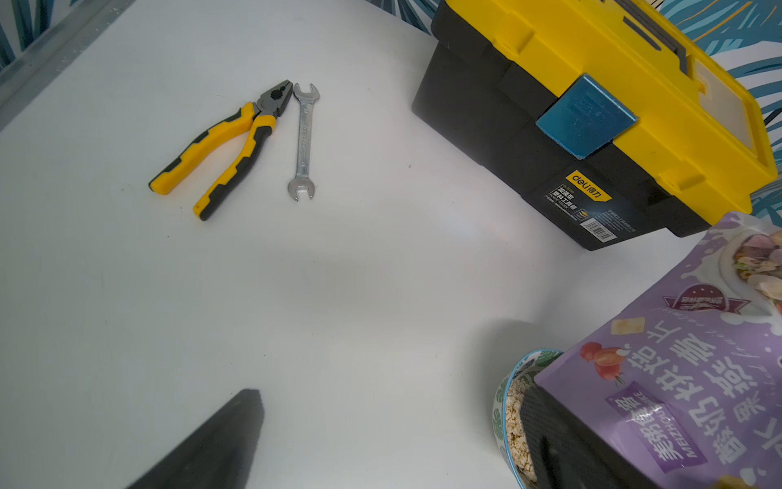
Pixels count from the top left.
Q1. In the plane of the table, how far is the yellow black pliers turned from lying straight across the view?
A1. approx. 63 deg

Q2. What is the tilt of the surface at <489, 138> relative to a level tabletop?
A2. approx. 84 deg

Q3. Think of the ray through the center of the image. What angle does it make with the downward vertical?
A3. approx. 29 deg

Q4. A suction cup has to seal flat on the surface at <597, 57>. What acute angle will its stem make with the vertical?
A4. approx. 76 deg

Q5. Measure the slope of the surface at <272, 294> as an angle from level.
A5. approx. 0 deg

